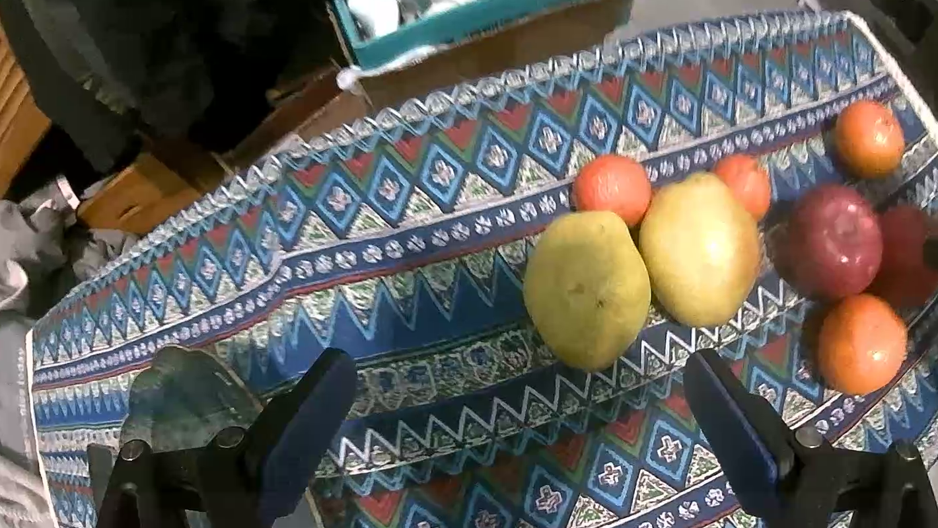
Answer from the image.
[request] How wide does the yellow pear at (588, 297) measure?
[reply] 6cm
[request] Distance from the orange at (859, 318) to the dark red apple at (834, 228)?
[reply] 6cm
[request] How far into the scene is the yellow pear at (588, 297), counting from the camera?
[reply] 17cm
